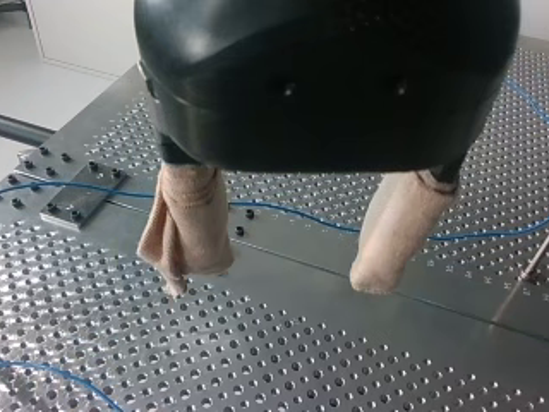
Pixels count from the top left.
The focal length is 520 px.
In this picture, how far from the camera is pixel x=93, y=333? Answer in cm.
46.8 cm
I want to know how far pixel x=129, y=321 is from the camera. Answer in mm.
480 mm
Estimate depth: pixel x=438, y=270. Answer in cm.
55.9 cm
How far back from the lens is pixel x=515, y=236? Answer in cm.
60.7 cm
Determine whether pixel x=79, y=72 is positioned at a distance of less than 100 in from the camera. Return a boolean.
true
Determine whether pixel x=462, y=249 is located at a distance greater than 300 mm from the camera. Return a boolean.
true
